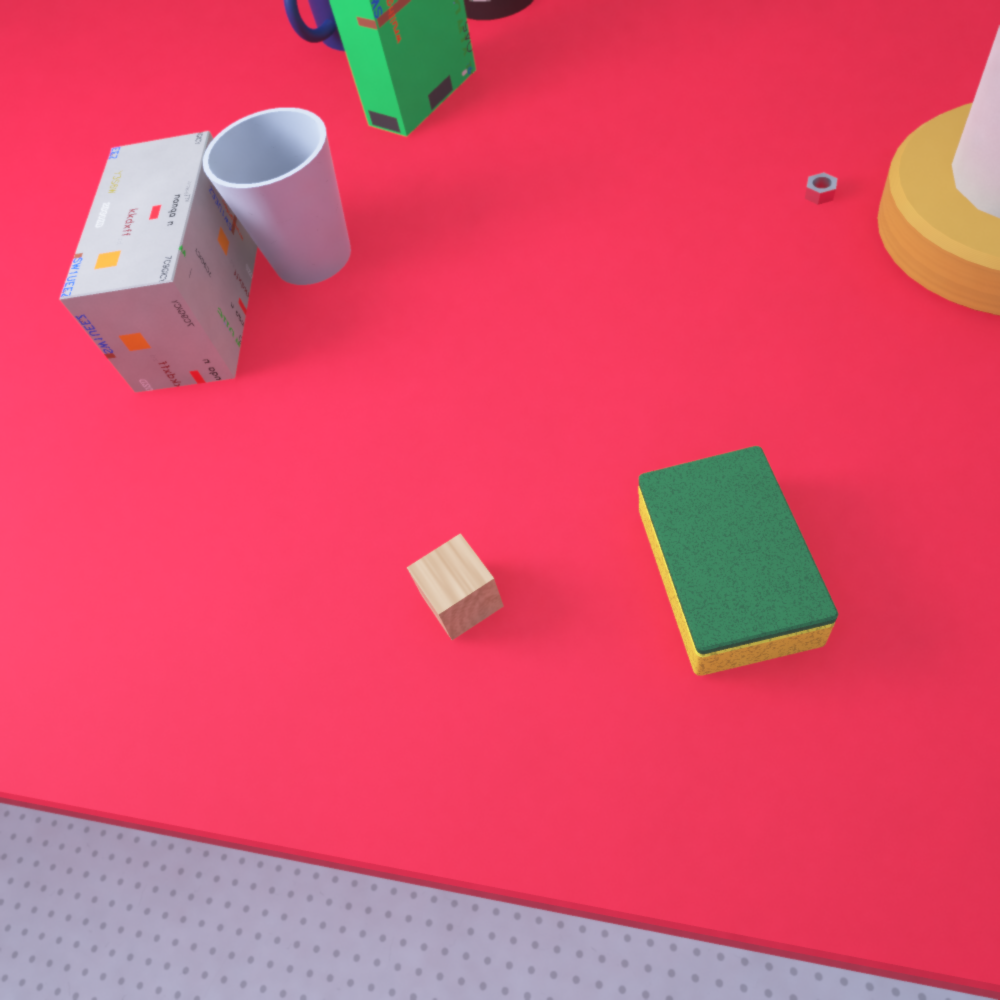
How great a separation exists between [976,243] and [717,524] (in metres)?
0.203

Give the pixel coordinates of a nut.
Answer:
(820, 188)

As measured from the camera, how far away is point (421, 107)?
585 mm

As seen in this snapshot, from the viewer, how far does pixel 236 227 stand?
51.3 centimetres

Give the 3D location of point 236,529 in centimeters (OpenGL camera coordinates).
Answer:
(-13.5, -1.5, -42.5)

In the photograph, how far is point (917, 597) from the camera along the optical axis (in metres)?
0.350

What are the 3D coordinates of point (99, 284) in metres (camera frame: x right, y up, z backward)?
(-0.206, 0.111, -0.427)

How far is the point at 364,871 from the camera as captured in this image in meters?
0.340

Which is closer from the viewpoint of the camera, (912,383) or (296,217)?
(912,383)

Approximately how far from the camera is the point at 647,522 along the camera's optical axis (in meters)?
0.373

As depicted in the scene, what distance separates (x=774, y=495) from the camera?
353mm

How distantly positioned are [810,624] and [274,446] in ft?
0.939

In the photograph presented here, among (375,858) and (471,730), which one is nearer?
(375,858)

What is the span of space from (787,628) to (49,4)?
0.890 metres

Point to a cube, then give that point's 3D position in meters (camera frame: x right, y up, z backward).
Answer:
[456,586], at (-0.019, -0.037, -0.355)

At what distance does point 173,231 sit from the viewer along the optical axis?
17.38 inches

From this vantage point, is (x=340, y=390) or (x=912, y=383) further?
(x=340, y=390)

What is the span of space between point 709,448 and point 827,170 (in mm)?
219

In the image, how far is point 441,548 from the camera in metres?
0.367
